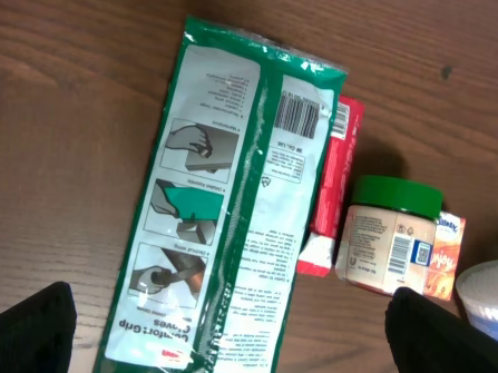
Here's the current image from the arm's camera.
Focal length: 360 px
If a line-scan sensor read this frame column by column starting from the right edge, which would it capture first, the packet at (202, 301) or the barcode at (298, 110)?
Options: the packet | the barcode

the barcode

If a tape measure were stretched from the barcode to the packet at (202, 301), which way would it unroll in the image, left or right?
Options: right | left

left

